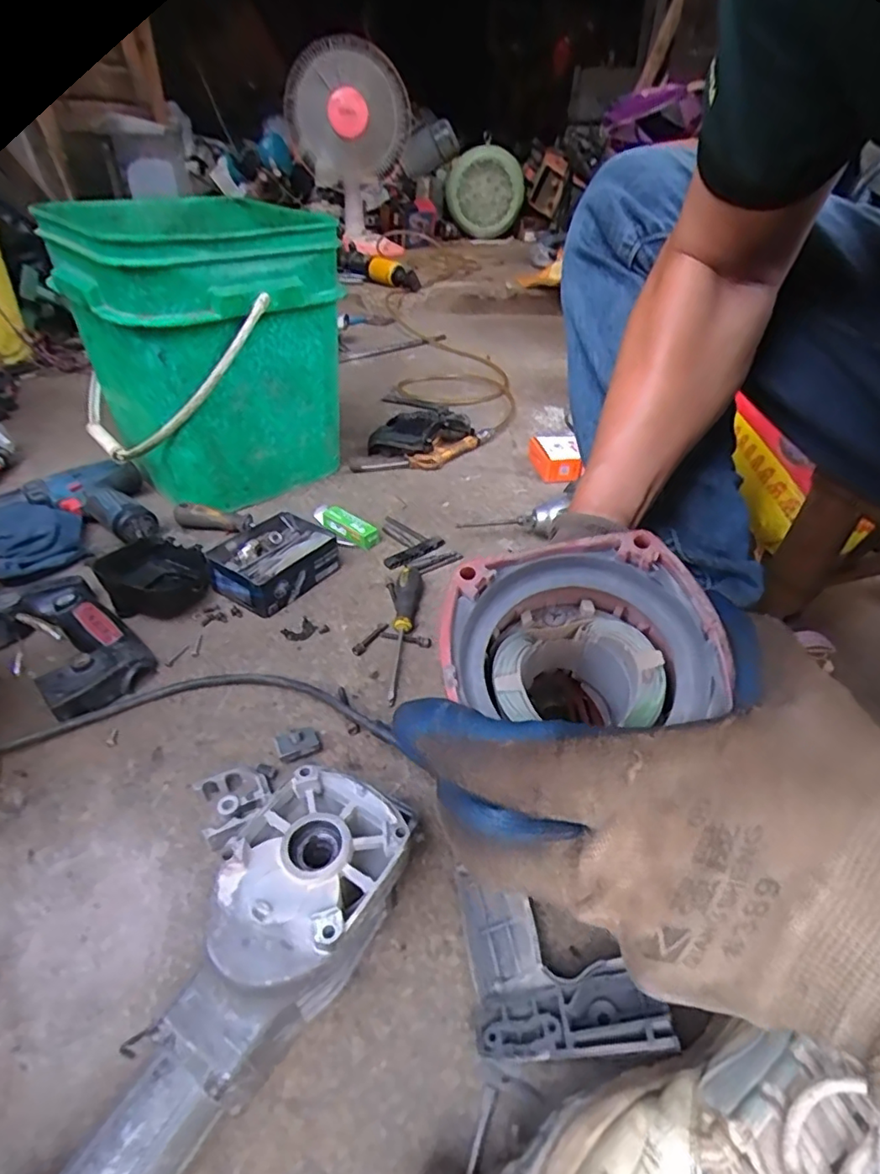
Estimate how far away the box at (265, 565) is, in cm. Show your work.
Edges: (221, 595), (323, 528)
Physical span ≈ 14.9 cm
Span in the image = √((323 − 221)² + (595 − 528)²) = 122 px
Focal length ≈ 570 px
Distance = focal length × physical span ÷ span in the image = 570 × 14.9 ÷ 122 = 69.6 cm
